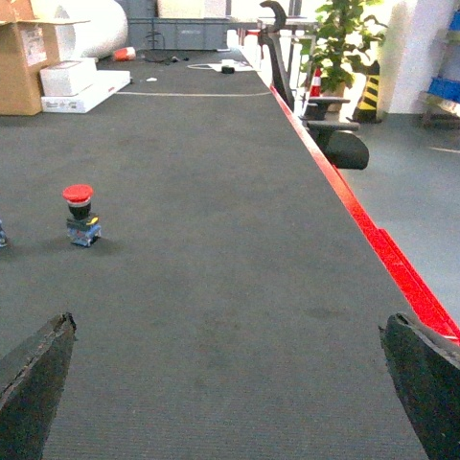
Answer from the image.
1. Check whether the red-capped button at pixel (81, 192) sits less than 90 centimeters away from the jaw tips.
Yep.
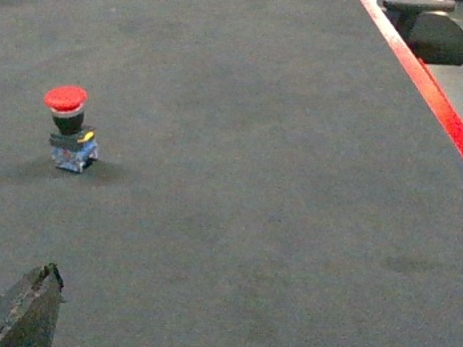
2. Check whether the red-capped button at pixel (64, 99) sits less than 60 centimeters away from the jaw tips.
Yep.
